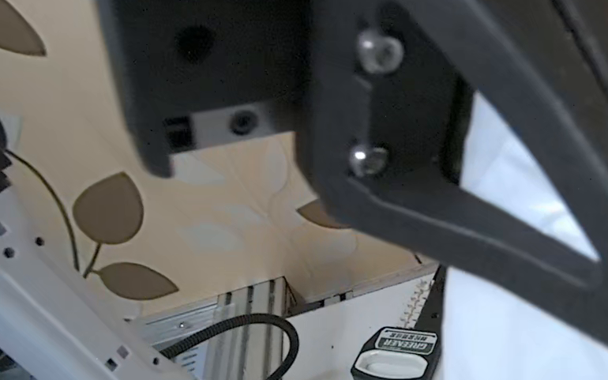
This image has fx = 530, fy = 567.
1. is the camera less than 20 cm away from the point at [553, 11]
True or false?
True
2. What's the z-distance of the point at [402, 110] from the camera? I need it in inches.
Maybe 4.0 in.
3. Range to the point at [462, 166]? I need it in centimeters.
Its depth is about 10.0 cm.
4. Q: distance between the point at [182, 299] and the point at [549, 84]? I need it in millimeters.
803 mm or so.
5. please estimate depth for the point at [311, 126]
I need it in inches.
About 4.6 in from the camera.
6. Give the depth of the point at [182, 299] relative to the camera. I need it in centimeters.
The depth is 83.4 cm.
